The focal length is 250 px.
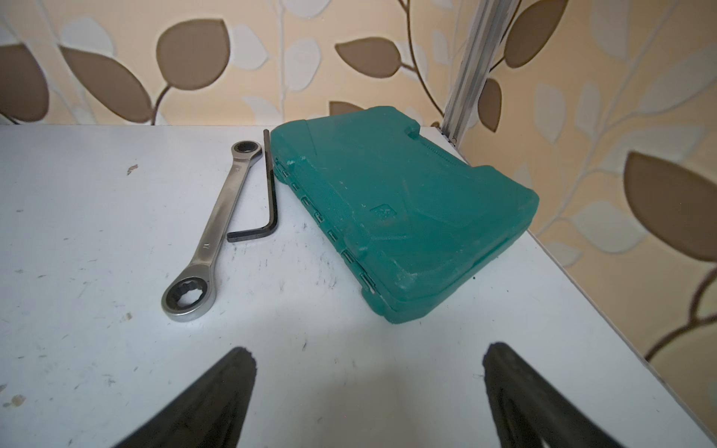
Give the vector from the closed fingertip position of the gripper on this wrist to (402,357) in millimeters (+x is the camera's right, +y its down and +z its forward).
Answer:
(28, 44, 89)

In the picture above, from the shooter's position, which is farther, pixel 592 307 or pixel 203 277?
pixel 592 307

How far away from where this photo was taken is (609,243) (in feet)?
0.842

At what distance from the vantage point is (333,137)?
29.0 cm

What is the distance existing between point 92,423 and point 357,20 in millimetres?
453

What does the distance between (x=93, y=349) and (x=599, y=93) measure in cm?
47.1

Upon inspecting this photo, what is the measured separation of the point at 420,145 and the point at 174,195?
286 mm

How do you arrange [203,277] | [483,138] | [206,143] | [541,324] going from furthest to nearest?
[483,138] > [206,143] > [541,324] > [203,277]

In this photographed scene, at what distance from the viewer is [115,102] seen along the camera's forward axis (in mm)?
351

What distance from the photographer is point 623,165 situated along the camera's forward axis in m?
0.241

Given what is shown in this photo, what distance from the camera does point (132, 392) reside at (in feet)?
0.500

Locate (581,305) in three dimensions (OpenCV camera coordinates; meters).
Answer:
(0.204, 0.076, 0.236)

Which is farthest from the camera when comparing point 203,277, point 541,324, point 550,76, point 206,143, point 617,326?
point 206,143

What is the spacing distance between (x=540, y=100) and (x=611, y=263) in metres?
0.191

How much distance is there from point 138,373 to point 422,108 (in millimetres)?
486

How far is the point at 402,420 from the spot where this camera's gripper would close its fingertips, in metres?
0.096

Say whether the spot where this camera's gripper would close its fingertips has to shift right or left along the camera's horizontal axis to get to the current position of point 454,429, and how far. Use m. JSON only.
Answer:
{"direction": "right", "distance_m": 0.056}

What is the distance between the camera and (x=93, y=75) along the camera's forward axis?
0.328 meters

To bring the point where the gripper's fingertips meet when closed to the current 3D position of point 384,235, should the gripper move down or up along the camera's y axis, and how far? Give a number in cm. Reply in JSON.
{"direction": "up", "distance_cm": 3.9}

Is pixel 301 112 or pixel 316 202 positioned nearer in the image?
pixel 316 202

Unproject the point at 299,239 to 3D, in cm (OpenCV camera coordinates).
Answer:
(-6.4, 1.8, 25.0)

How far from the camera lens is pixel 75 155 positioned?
0.305m

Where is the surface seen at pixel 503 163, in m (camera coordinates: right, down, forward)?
(0.206, -0.077, 0.371)

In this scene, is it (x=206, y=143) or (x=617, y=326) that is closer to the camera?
(x=617, y=326)

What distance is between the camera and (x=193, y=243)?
0.767ft

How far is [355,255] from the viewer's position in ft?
0.624

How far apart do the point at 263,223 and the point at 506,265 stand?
25.5 centimetres
